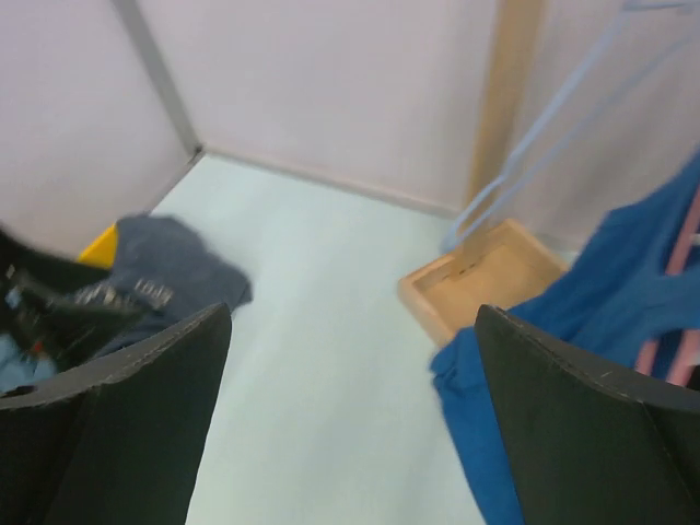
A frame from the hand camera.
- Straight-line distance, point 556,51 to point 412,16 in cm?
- Approximately 19.6 centimeters.
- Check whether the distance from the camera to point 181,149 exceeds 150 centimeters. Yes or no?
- No.
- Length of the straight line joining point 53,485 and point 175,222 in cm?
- Approximately 81.5 centimeters.
